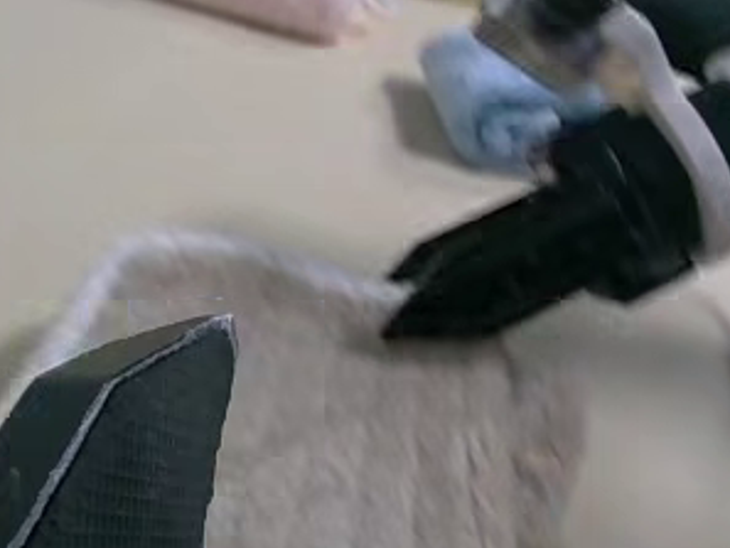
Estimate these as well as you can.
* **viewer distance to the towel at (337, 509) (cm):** 20.8
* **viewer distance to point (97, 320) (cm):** 25.0
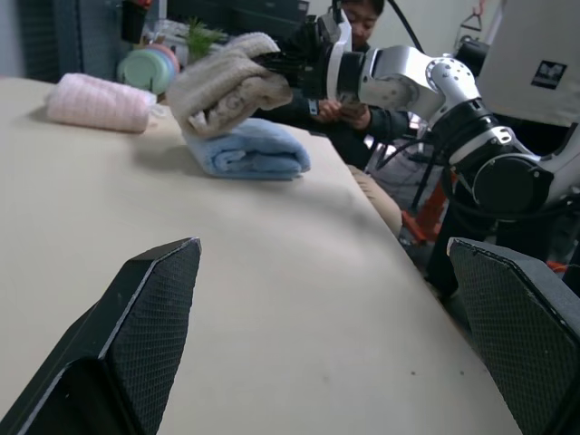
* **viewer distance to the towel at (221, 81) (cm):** 39.4
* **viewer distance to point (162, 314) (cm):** 7.5
